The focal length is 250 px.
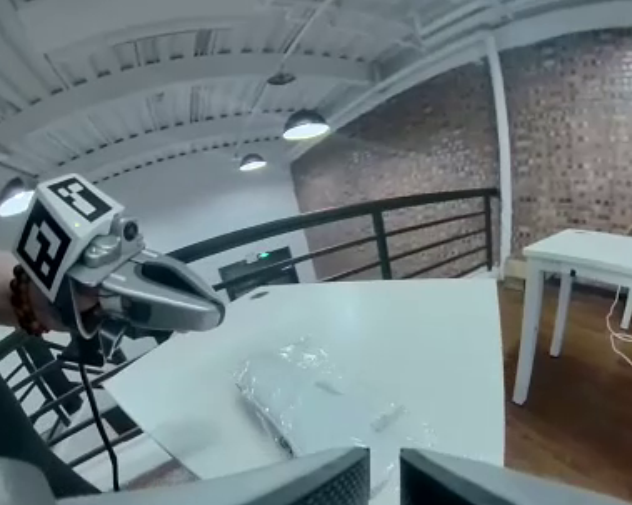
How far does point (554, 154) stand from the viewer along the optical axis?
162.9 cm

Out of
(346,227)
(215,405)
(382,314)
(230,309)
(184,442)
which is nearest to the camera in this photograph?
(184,442)

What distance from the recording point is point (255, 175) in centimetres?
616.3

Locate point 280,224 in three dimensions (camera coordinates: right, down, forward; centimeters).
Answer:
(-18.1, -14.8, 137.3)

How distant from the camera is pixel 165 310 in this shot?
8.35 inches

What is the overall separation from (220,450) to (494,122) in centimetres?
303.4

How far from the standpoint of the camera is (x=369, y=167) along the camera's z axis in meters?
3.987

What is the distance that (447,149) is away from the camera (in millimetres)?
2665

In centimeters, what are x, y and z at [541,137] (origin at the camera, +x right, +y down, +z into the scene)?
(188.5, -119.3, 171.4)

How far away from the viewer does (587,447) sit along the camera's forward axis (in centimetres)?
40.5

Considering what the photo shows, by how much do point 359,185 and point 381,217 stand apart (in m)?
2.825

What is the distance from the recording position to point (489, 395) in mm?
199

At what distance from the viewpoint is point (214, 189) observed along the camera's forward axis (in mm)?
5758

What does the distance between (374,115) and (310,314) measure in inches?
150.54

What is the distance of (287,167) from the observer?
6.493 meters

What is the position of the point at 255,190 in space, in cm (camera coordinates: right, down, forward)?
(-140.1, -144.4, 618.2)

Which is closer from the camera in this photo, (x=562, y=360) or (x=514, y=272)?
(x=562, y=360)

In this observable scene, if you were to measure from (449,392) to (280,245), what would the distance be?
250.05 inches

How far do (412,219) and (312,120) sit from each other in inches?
69.92

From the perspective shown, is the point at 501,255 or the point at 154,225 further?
the point at 154,225

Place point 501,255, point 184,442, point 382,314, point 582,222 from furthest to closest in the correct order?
point 501,255 > point 582,222 > point 382,314 > point 184,442

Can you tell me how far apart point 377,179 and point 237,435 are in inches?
157.46

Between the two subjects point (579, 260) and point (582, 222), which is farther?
point (582, 222)
